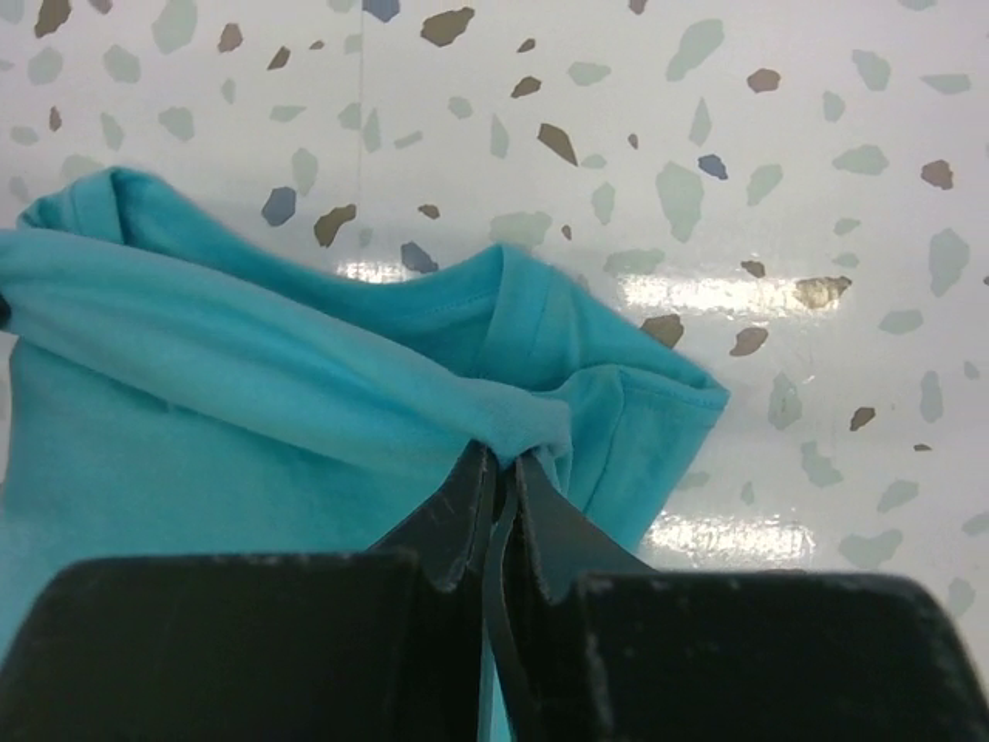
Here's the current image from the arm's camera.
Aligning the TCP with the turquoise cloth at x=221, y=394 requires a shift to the left.
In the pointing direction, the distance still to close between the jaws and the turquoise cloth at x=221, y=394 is 3.3 cm.
